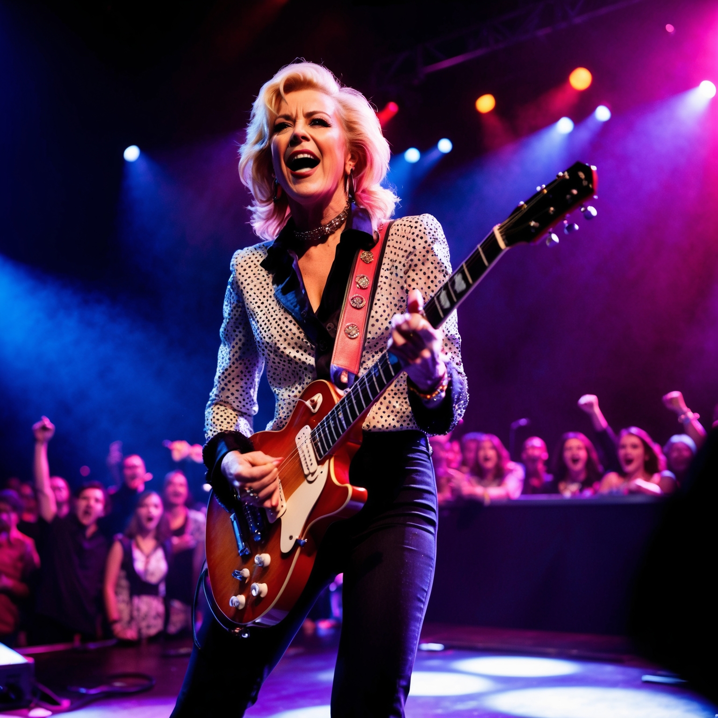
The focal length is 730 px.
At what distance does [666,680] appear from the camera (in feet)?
17.7

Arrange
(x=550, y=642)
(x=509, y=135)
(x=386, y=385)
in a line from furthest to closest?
(x=509, y=135) > (x=550, y=642) > (x=386, y=385)

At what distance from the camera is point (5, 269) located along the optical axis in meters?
9.78

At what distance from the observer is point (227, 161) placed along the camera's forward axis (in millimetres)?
10875

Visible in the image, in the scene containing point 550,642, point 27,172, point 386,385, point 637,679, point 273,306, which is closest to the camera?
point 386,385

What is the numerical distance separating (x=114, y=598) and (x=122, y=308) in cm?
439

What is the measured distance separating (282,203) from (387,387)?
1183 mm

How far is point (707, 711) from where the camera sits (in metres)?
4.62

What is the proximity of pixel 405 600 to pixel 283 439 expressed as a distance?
27.0 inches

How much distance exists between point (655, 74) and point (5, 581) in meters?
10.7

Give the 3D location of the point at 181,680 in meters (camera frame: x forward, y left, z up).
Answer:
(5.86, 1.43, -2.58)

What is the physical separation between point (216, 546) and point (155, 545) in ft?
19.1

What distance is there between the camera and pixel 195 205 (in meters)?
11.0

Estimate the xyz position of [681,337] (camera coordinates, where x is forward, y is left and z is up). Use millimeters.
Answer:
(11953, -5287, 348)

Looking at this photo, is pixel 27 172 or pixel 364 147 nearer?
pixel 364 147

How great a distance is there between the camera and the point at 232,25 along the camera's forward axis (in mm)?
9812

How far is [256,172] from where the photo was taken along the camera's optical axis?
2760 millimetres

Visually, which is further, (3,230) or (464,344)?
(464,344)

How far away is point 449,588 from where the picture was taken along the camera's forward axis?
26.7 feet

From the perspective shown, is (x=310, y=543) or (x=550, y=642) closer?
(x=310, y=543)

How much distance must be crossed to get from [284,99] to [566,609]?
6.15 metres

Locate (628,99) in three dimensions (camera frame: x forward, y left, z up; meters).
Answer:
(10.95, -4.04, 3.90)

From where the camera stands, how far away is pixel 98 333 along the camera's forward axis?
407 inches
